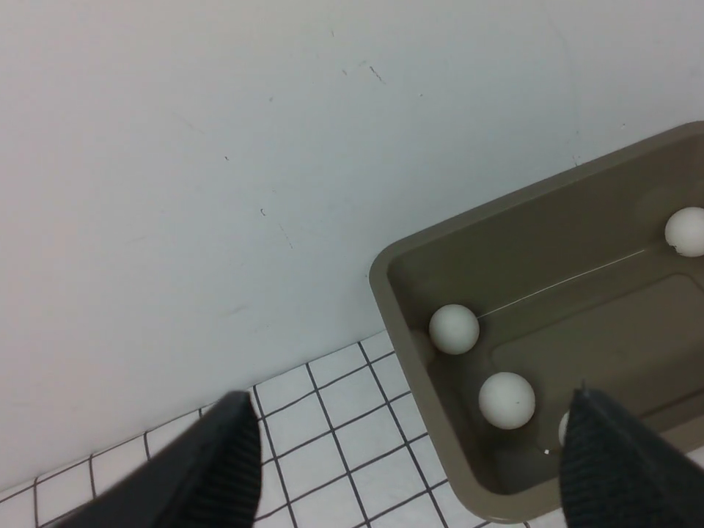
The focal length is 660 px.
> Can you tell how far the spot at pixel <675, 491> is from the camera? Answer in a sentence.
The camera sees the spot at pixel <675, 491> at a depth of 7.8 centimetres.
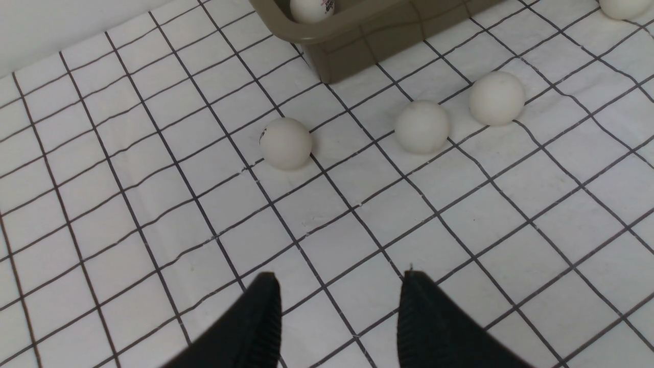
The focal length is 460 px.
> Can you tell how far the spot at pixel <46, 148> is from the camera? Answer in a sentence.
The camera sees the spot at pixel <46, 148> at a depth of 40.0 centimetres.
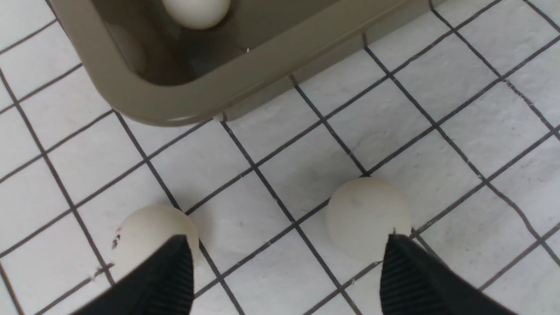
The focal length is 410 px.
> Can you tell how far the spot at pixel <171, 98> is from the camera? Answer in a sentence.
The camera sees the spot at pixel <171, 98> at a depth of 14.6 centimetres.
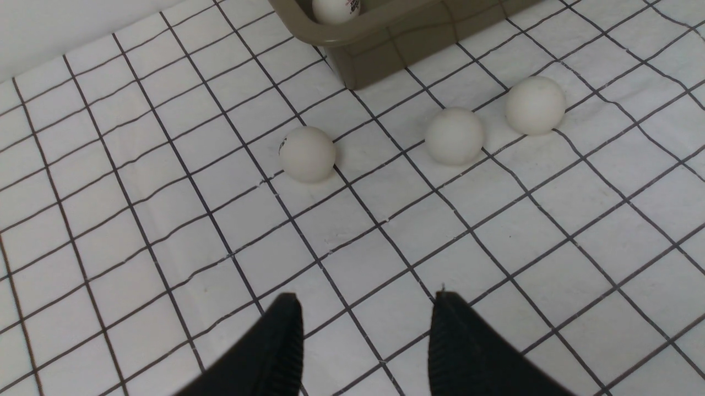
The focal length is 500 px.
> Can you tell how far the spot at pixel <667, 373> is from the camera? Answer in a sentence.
The camera sees the spot at pixel <667, 373> at a depth of 27.9 centimetres.
